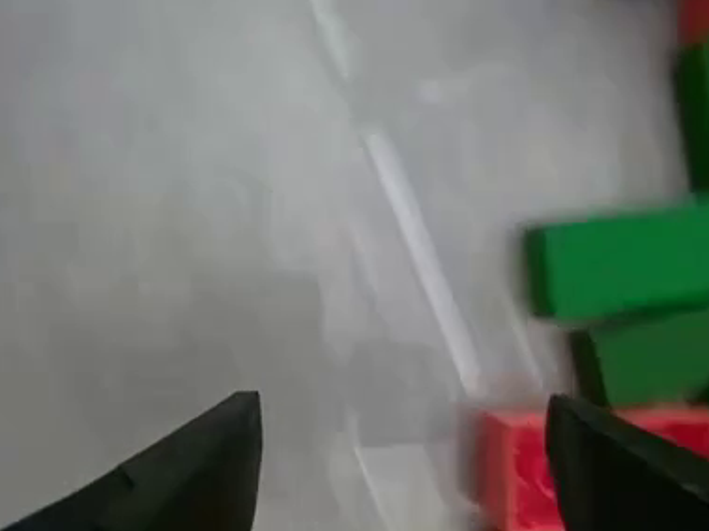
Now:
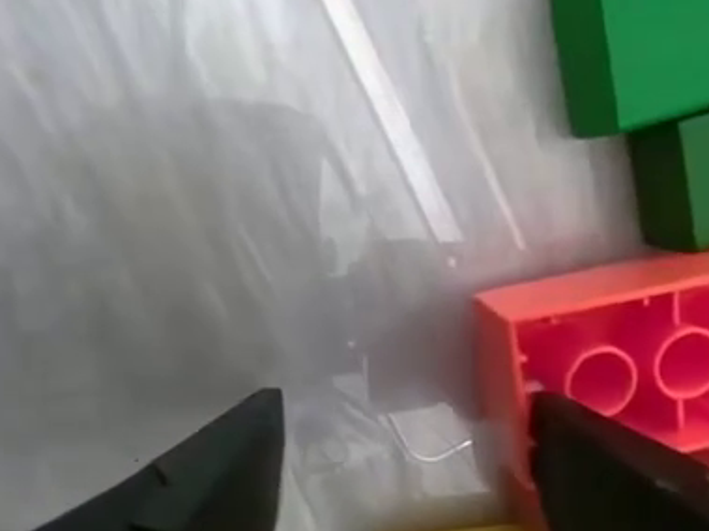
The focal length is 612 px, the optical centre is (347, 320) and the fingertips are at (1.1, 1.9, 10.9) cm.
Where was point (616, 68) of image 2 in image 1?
[555, 283]
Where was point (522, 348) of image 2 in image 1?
[516, 445]
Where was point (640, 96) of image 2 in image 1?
[575, 298]
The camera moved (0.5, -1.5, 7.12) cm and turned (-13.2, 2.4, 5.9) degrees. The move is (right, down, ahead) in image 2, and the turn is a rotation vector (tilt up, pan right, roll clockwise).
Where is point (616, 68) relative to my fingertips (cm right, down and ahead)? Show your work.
In image 1: (555, 283)
Lens distortion: small
Corrected for the turn = (555, 283) rotated by (13.2, -2.4, -5.9) degrees = (523, 118)
Disparity in x = 523 - 616 = -93 px
Pixels from centre = 523 - 347 = 176 px
Depth = (focal length · move right - pixels from centre · move ahead) / disparity = (612 · 0.5 - 176 · 7.12) / (-93) = (306 - 1253.12) / (-93) = -947.12 / (-93) = 10.2 cm
Right of the camera = (x - centre x) · depth / focal length = (616 - 347) · 10.2 / 612 = 4.5 cm
Down from the camera = (y - centre y) · depth / focal length = (68 - 320) · 10.2 / 612 = -4.2 cm
From the fingertips = (right, down, depth) - fingertips = (4.5, -4.2, 10.2) - (1.1, 1.9, 10.9) = (3.4, -6.1, -0.7) cm
Between the fingers? no
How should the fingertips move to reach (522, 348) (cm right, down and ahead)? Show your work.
In image 1: (516, 445)
Lens distortion: small
Corrected for the turn = (516, 445) rotated by (13.2, -2.4, -5.9) degrees = (491, 286)
Disparity in y = 286 - 348 = -62 px
Pixels from centre = 286 - 320 = -34 px
Depth = (focal length · move down - pixels from centre · move ahead) / disparity = (612 · (-1.5) - (-34) · 7.12) / (-62) = (-918 - (-242.08)) / (-62) = -675.92 / (-62) = 10.9 cm
Right of the camera = (x - centre x) · depth / focal length = (522 - 347) · 10.9 / 612 = 3.1 cm
Down from the camera = (y - centre y) · depth / focal length = (348 - 320) · 10.9 / 612 = 0.5 cm
From the fingertips = (right, down, depth) - fingertips = (3.1, 0.5, 10.9) - (1.1, 1.9, 10.9) = (2.0, -1.4, 0.0) cm
Between the fingers? maybe
